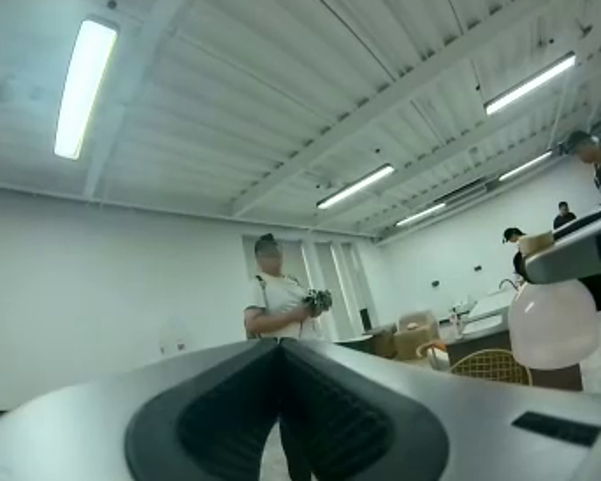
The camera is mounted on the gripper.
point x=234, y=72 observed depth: 166.4 centimeters.
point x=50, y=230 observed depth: 203.5 centimeters.
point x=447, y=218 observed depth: 525.9 centimeters.
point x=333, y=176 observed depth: 371.3 centimeters.
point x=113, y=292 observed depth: 239.2 centimeters.
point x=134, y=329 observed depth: 244.6 centimeters.
